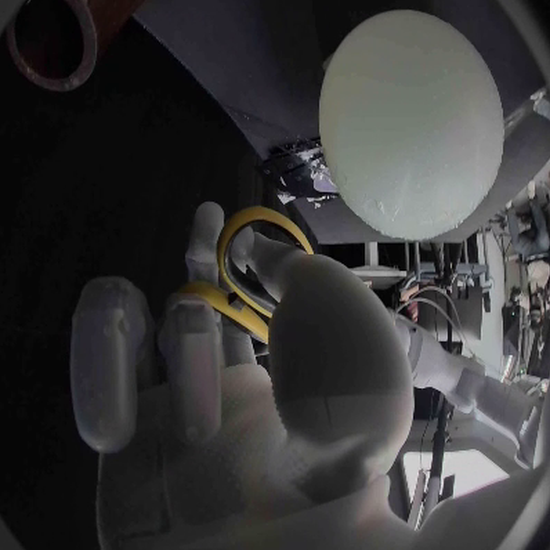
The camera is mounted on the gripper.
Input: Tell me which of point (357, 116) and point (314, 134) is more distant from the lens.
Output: point (314, 134)
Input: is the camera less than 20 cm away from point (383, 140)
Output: Yes.
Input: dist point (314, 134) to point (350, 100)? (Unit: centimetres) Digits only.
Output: 16.7
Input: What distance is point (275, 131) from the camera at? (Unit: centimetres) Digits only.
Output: 25.1
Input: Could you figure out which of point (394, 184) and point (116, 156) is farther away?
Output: point (116, 156)
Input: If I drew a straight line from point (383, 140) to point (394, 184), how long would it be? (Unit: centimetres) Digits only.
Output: 2.5
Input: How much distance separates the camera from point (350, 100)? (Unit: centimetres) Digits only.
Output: 9.8
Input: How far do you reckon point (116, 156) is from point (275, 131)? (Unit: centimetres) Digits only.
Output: 33.5
